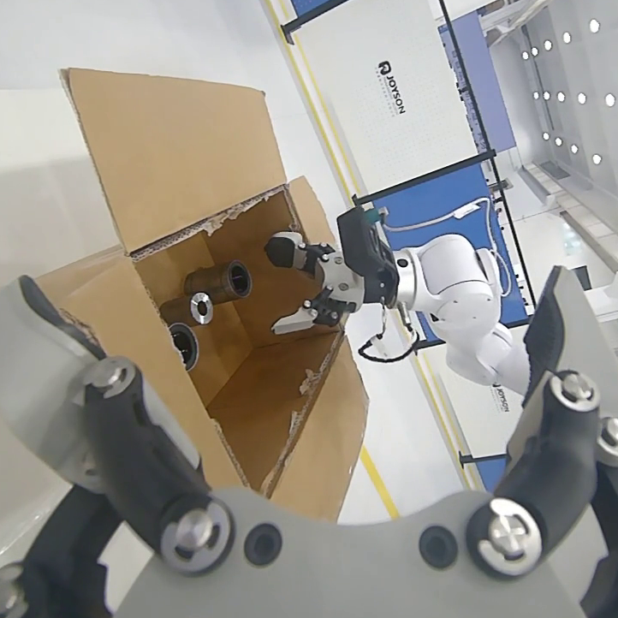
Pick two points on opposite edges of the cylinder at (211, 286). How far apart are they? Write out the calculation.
Physical size ≈ 8.4 cm
Edges: (185, 293), (250, 276)
Size in the image = √((250 - 185)² + (293 - 276)²) = 67 px
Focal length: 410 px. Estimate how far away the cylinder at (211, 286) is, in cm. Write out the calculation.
Depth = focal length · physical size / size in the image = 410 · 8.4 / 67 = 51.4 cm
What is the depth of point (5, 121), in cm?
37.2
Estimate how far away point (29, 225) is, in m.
0.369
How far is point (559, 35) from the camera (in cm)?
729.1
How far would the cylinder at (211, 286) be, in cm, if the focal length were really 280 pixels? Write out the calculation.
Depth = focal length · physical size / size in the image = 280 · 8.4 / 67 = 35.1 cm
